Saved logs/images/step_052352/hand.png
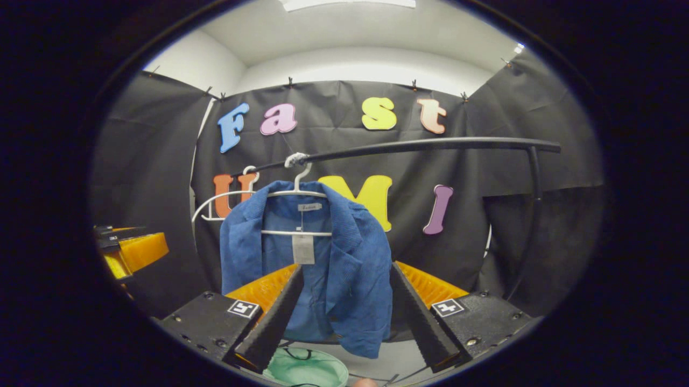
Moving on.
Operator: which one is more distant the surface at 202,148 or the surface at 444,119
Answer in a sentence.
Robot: Between the surface at 202,148 and the surface at 444,119, the one lying at greater depth is the surface at 444,119.
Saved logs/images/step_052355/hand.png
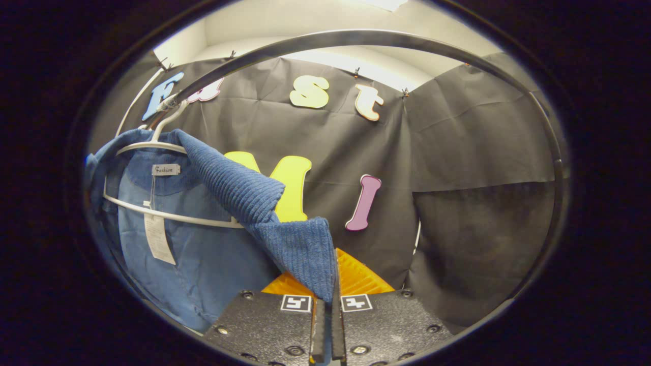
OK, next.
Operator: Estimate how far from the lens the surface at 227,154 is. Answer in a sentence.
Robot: The estimated depth of the surface at 227,154 from the camera is 48.4cm.
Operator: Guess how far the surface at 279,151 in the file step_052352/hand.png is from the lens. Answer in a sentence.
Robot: The distance between the camera and the surface at 279,151 in the file step_052352/hand.png comes out to 74.6cm.
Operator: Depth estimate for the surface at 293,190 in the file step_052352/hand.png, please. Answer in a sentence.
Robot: The camera is separated from the surface at 293,190 in the file step_052352/hand.png by 32.2cm.
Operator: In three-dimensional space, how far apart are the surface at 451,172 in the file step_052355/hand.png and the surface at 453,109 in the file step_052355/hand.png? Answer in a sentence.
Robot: The 3D distance between the surface at 451,172 in the file step_052355/hand.png and the surface at 453,109 in the file step_052355/hand.png comes to 36.9cm.
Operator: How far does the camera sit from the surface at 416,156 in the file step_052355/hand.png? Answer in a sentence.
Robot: The camera sees the surface at 416,156 in the file step_052355/hand.png at a depth of 78.8cm.
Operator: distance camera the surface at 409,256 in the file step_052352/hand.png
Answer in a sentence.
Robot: The distance between the lens and the surface at 409,256 in the file step_052352/hand.png is 79.9cm.
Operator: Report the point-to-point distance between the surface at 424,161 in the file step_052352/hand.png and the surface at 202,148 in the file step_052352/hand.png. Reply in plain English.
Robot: Straight-line distance, the surface at 424,161 in the file step_052352/hand.png to the surface at 202,148 in the file step_052352/hand.png: 118.7cm.
